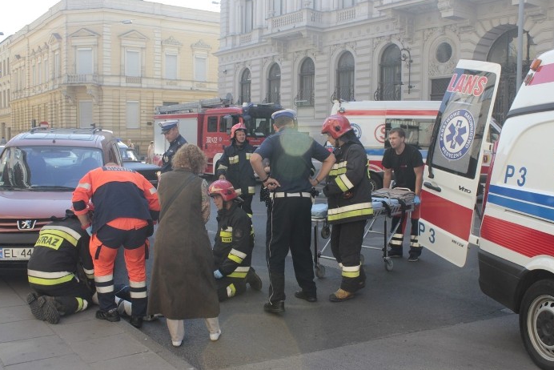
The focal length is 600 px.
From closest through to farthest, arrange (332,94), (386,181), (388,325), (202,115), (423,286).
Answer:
1. (388,325)
2. (423,286)
3. (386,181)
4. (202,115)
5. (332,94)

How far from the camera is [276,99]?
34874 mm

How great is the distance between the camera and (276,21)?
3241cm

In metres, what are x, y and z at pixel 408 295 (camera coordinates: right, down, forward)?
(1.48, 1.24, 6.67)

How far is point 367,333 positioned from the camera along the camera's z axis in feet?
17.5

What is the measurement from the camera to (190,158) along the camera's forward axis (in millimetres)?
4961

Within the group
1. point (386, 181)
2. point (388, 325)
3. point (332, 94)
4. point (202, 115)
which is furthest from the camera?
point (332, 94)

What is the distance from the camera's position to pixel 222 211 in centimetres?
652

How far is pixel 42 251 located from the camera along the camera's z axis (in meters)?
5.58

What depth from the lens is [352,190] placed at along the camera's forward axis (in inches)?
244

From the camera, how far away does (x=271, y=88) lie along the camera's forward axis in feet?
116

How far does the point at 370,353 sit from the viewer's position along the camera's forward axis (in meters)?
4.82

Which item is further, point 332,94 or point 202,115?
point 332,94

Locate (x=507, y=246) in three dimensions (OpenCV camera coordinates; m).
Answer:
(1.86, 0.50, 4.80)

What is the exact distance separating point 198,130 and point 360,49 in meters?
9.34

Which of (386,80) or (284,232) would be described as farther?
(386,80)

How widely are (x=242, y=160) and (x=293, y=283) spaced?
188 cm

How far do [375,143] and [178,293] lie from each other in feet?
41.9

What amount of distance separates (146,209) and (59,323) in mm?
1316

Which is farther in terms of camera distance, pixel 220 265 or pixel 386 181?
pixel 386 181

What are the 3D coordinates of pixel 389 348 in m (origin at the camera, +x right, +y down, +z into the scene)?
(0.94, 1.36, 4.94)

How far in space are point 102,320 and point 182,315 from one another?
44.4 inches

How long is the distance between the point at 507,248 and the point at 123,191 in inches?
130
